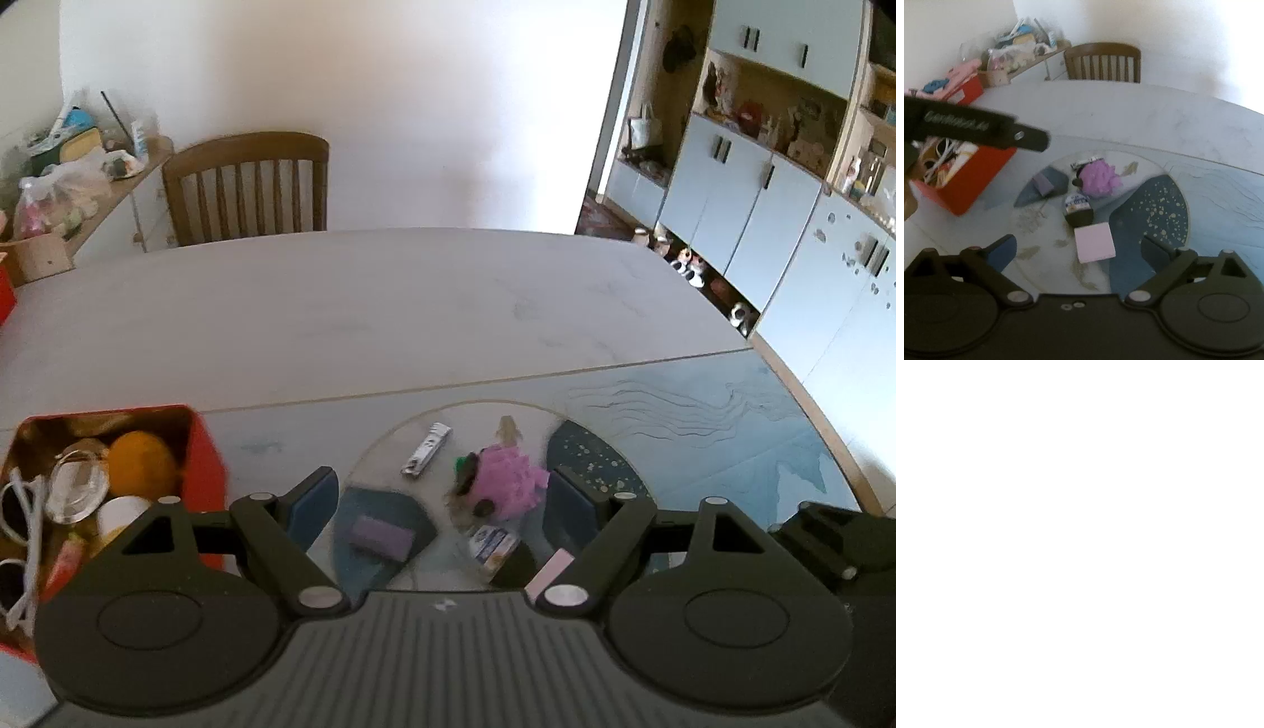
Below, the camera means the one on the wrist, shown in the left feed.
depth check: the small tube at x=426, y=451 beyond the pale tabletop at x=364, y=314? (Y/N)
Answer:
N
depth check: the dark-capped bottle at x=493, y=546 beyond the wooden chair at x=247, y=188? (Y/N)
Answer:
N
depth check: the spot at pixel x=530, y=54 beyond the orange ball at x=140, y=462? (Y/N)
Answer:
Y
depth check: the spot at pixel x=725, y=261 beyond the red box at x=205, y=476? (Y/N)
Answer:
Y
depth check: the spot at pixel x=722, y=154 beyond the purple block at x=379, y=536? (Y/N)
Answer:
Y
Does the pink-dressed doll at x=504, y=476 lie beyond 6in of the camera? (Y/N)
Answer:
Y
